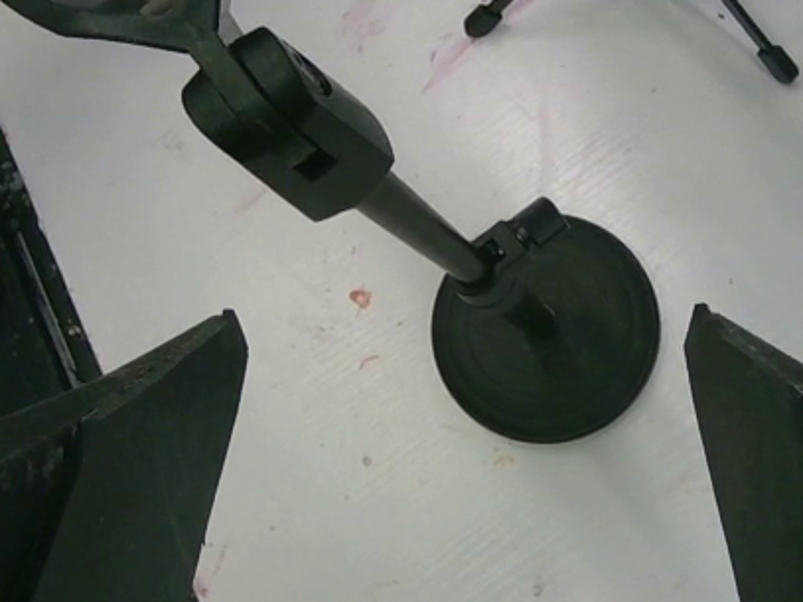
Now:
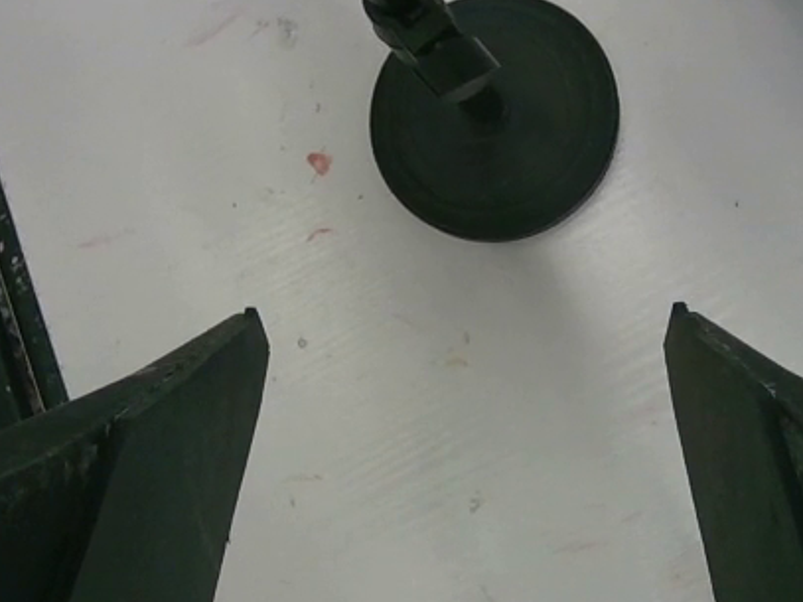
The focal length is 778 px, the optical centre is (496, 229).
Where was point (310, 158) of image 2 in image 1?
[352, 295]
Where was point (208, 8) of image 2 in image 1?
[249, 177]
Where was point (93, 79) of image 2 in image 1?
[161, 253]
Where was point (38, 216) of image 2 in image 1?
hidden
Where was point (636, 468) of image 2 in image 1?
[678, 536]
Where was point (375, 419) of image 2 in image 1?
[440, 521]
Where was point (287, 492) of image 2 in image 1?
[370, 598]
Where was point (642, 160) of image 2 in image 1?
[640, 255]
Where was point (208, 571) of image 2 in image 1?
on the gripper
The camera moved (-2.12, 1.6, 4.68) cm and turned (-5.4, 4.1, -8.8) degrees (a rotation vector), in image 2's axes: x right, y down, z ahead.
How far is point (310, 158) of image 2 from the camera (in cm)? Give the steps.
Same point in image 1: (352, 295)
Lens distortion: small
With the camera's turn undone = (352, 295) rotated by (5.4, -4.1, 8.8) degrees = (291, 195)
Parallax in y = 195 - 158 = 37 px
Pixels from centre = 195 - 229 = -34 px
Depth = (focal length * move down - pixels from centre * move ahead) / parallax = (778 * 1.6 - (-34) * 4.68) / 37 = (1244.8 - (-159.12)) / 37 = 1403.92 / 37 = 37.9 cm
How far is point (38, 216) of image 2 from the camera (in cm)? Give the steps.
Same point in image 1: hidden, so can't triangulate
Depth by eye ≈ 39.1 cm
